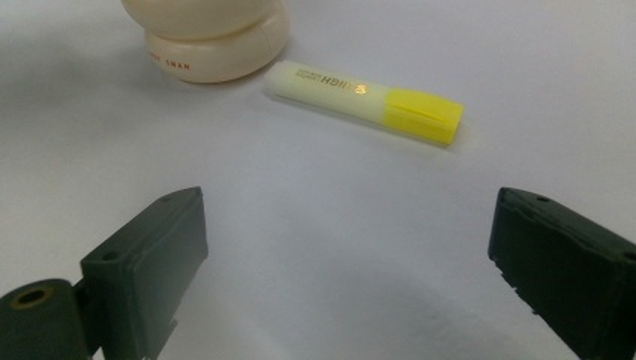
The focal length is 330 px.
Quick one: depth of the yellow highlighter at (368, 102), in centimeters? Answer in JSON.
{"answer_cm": 18.2}
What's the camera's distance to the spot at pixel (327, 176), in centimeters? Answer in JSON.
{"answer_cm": 16.9}
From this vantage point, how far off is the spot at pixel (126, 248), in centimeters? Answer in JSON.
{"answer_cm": 6.3}
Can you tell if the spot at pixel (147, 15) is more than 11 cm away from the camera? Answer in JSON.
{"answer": true}
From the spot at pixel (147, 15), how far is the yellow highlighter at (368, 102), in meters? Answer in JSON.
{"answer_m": 0.135}
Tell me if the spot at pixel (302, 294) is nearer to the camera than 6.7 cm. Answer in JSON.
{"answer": false}
